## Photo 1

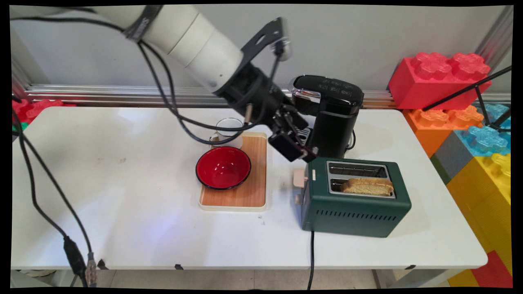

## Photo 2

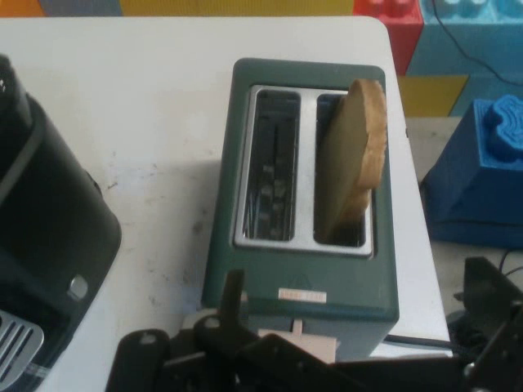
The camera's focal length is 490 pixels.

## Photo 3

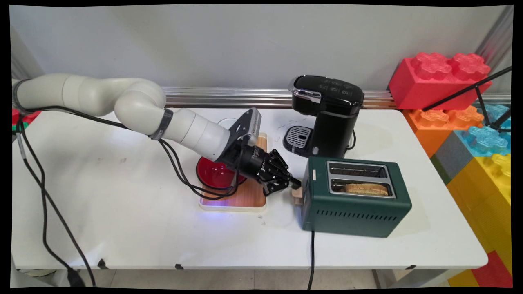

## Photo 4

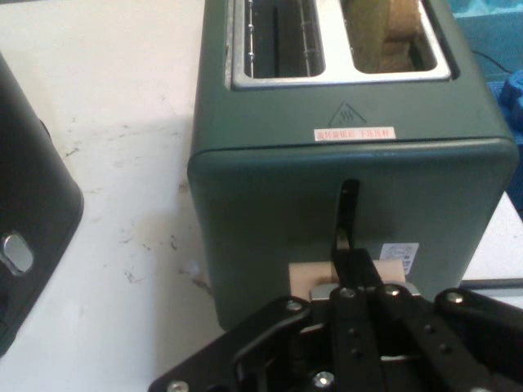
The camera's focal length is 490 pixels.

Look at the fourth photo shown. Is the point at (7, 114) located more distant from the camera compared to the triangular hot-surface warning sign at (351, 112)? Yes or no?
yes
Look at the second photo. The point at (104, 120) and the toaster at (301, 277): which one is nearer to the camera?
It's the toaster at (301, 277).
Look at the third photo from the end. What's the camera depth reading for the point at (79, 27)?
64.9cm.
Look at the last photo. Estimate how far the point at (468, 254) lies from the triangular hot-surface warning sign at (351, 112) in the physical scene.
Approximately 9.0cm.
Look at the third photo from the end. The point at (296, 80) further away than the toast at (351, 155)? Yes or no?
yes
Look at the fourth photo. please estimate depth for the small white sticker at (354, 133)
18.8cm.
